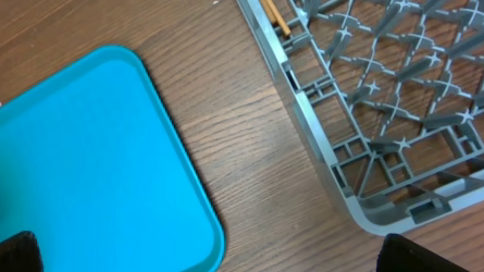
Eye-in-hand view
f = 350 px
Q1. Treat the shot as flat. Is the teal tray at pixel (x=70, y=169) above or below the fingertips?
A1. The teal tray at pixel (x=70, y=169) appears above the fingertips in the shot.

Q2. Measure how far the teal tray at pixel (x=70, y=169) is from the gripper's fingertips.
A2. Estimated at 40.1 cm.

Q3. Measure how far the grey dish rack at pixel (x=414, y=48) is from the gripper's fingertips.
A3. Estimated at 36.1 cm.

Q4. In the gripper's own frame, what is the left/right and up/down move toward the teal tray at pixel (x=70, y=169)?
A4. It's 17.9 cm to the left and 17.2 cm down.

